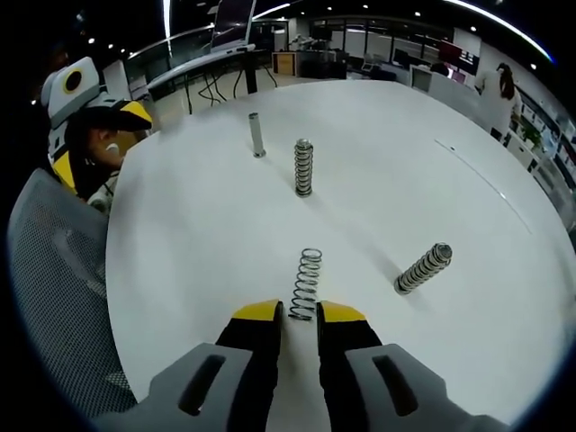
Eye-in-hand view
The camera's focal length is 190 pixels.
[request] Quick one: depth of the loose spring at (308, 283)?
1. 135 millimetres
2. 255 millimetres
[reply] 1
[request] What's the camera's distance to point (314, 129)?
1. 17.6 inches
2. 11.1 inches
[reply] 2
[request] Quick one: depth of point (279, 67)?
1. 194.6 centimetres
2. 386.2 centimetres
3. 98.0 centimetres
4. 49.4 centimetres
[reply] 2
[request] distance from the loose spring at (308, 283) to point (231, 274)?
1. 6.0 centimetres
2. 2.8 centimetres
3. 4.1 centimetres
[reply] 1
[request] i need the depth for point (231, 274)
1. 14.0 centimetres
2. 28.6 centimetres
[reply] 1
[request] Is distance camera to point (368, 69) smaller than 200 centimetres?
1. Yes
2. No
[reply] 2
